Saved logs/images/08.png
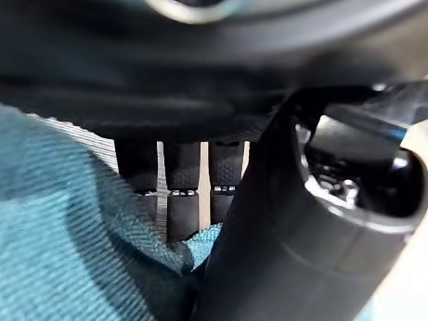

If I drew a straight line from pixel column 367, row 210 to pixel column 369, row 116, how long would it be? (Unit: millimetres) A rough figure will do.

22

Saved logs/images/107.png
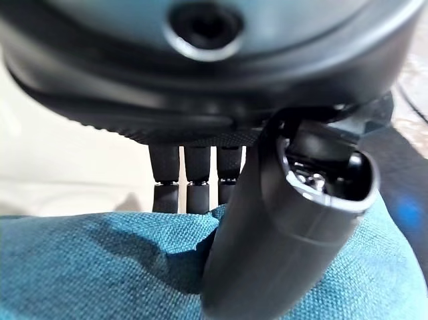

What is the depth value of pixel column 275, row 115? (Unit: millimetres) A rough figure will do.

69

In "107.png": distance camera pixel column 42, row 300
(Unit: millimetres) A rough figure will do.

88

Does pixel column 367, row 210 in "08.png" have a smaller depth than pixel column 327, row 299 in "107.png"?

yes

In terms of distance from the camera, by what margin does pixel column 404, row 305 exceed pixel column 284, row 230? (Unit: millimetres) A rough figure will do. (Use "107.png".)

29

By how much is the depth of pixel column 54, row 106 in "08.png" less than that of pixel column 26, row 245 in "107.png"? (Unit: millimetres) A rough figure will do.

27

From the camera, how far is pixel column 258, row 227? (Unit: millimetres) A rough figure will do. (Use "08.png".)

77

